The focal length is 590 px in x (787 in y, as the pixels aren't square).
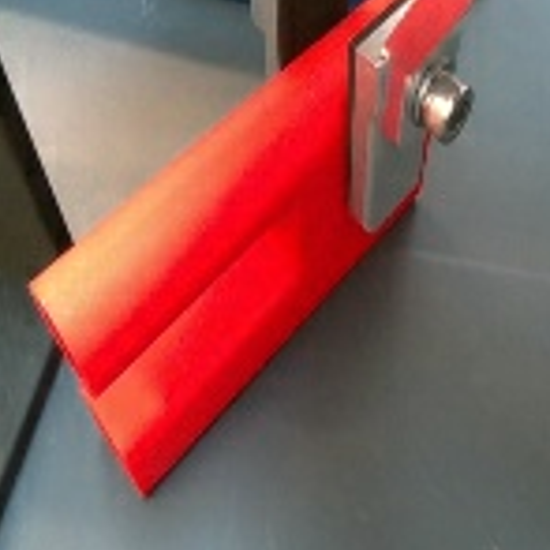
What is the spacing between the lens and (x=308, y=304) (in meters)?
0.152

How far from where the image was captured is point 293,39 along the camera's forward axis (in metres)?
0.151

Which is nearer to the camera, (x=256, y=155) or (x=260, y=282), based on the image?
(x=256, y=155)

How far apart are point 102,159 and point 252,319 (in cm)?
7.5

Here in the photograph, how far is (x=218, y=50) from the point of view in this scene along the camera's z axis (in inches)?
8.37

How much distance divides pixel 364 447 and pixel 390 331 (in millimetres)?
26

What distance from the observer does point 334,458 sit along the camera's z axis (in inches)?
5.50

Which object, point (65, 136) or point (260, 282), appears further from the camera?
point (65, 136)

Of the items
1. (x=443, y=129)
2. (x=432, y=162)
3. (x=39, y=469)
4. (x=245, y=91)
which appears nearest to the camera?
(x=443, y=129)

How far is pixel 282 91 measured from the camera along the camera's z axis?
0.135m

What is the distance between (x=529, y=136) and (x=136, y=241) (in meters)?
0.132

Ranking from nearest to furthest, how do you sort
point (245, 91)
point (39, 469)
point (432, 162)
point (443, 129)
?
point (443, 129), point (39, 469), point (432, 162), point (245, 91)

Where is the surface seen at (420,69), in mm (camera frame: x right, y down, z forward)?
(30, -32, 119)

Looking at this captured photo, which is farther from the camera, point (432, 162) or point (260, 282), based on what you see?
point (432, 162)

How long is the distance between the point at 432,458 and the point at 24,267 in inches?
4.38

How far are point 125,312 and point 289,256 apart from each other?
0.050 m

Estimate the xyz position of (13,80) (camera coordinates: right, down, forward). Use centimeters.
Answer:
(-9.3, -5.2, 21.2)

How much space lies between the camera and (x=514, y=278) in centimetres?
15.9

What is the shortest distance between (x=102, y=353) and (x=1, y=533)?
2.05 inches

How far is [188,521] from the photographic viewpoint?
13.6cm

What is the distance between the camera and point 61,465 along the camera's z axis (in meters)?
0.144

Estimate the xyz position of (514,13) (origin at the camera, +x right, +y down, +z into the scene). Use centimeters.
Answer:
(9.1, -7.4, 21.3)

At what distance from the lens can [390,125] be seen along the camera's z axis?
0.129 meters
